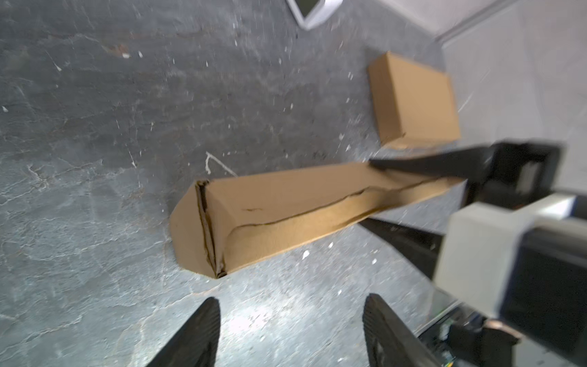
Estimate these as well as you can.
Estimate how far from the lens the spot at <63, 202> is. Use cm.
21 centimetres

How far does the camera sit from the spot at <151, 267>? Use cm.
24 centimetres

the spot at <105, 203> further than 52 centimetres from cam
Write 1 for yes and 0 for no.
0

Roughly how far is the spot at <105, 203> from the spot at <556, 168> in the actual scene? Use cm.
34 centimetres

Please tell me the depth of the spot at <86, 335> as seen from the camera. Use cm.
21 centimetres

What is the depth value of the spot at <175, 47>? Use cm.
28 centimetres

